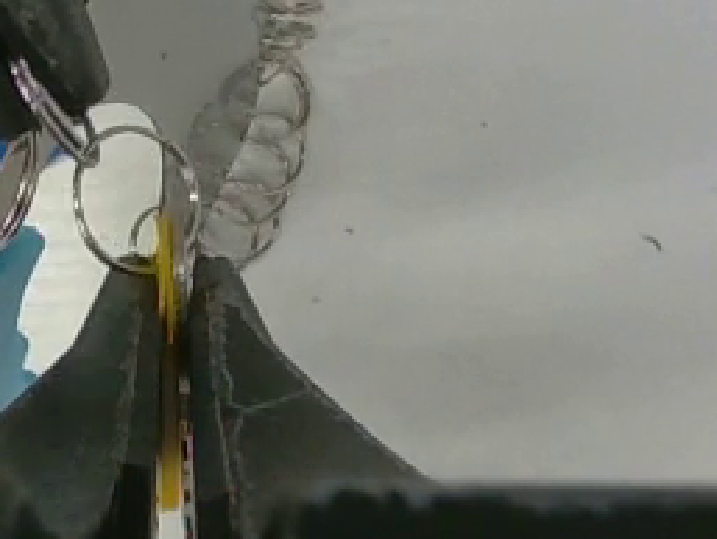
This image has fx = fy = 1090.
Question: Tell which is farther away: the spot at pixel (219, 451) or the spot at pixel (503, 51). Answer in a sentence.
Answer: From the camera's viewpoint, the farther of the spot at pixel (219, 451) and the spot at pixel (503, 51) is the spot at pixel (503, 51).

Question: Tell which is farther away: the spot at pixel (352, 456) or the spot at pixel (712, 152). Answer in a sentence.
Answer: From the camera's viewpoint, the farther of the spot at pixel (352, 456) and the spot at pixel (712, 152) is the spot at pixel (712, 152).

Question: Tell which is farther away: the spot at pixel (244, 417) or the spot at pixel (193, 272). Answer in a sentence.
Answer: From the camera's viewpoint, the farther of the spot at pixel (244, 417) and the spot at pixel (193, 272) is the spot at pixel (193, 272).

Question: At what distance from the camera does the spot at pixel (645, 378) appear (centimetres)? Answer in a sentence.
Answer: The spot at pixel (645, 378) appears at a camera distance of 30.7 cm.

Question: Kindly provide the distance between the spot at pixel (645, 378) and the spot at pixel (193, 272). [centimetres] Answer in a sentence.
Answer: The spot at pixel (645, 378) and the spot at pixel (193, 272) are 19.9 cm apart.

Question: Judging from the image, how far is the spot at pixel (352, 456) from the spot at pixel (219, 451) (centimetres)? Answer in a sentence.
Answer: The Euclidean distance from the spot at pixel (352, 456) to the spot at pixel (219, 451) measures 1.0 cm.

